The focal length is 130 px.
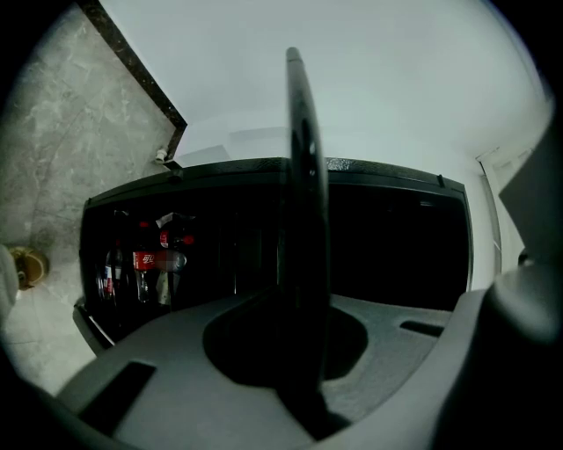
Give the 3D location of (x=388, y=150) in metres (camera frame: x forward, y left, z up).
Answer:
(0.515, -0.543, 0.373)

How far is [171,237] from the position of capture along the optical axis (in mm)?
303

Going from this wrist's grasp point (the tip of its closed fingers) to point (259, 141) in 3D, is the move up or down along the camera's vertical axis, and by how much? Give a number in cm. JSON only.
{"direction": "up", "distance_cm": 46.3}

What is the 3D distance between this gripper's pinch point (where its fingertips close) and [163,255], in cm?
38.5

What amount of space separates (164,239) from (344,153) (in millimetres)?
757

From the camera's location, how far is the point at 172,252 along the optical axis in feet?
1.022

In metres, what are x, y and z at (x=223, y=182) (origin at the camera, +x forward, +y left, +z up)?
(0.145, 0.068, 0.049)

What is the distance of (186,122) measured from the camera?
0.577 metres

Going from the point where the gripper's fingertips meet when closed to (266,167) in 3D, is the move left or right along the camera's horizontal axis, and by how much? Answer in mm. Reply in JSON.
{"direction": "left", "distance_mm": 25}

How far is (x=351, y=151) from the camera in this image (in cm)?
53.5

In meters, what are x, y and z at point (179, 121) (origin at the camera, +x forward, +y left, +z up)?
(0.557, 0.603, 0.612)

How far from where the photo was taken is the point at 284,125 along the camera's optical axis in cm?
56.3

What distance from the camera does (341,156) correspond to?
0.537 metres

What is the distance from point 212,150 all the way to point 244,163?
59.6cm

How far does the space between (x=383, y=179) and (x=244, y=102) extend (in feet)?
2.529

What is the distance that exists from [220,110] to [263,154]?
0.384 metres

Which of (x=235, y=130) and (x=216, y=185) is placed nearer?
(x=216, y=185)

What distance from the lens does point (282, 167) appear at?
143 millimetres

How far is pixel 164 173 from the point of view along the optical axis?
0.486 feet

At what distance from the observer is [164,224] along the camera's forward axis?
237 mm

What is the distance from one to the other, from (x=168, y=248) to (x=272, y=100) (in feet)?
2.569

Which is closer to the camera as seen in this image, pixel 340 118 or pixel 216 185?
pixel 216 185

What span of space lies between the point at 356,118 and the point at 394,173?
672 millimetres

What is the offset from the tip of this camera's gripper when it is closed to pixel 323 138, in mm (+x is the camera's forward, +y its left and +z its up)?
(435, -189, 456)

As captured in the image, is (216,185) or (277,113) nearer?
(216,185)
